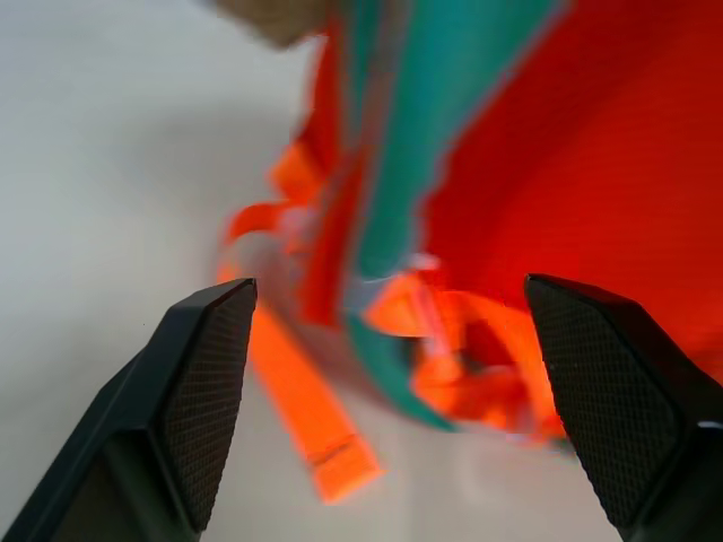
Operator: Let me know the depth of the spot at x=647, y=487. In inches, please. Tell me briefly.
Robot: Seen from the camera, the spot at x=647, y=487 lies at a depth of 2.5 in.
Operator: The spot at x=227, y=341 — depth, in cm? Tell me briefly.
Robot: The spot at x=227, y=341 is at a depth of 8.2 cm.
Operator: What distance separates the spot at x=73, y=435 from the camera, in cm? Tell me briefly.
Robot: The camera sees the spot at x=73, y=435 at a depth of 5.7 cm.
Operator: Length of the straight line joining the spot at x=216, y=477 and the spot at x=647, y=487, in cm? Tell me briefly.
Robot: Straight-line distance, the spot at x=216, y=477 to the spot at x=647, y=487: 6.7 cm.
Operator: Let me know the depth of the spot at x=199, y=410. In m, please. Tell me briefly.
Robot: The distance from the camera to the spot at x=199, y=410 is 0.069 m.
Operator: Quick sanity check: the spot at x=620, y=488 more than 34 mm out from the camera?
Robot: Yep
